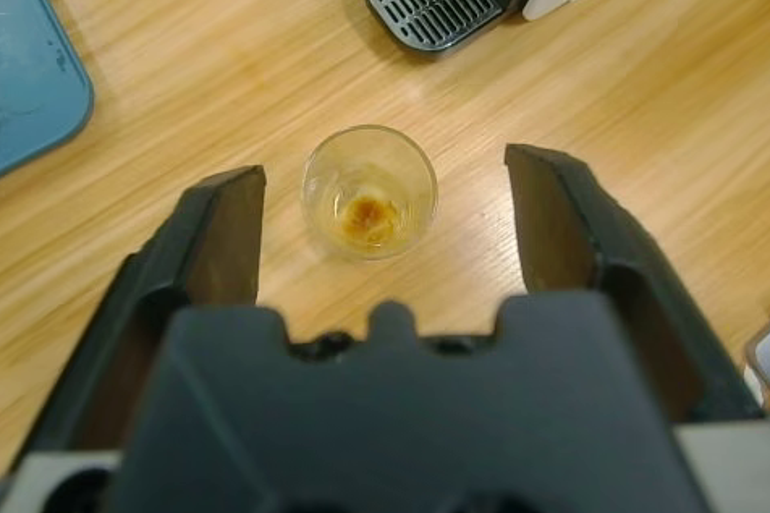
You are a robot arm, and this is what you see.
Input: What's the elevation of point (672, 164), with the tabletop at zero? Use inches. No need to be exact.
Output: 0
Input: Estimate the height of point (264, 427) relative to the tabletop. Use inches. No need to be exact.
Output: 11
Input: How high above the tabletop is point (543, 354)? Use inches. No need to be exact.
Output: 11
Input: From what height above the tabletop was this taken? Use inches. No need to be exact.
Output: 13
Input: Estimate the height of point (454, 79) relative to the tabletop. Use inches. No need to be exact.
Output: 0
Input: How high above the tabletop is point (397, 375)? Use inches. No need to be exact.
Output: 11
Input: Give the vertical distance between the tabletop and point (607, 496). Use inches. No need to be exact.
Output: 11
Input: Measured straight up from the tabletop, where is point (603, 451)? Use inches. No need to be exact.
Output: 11
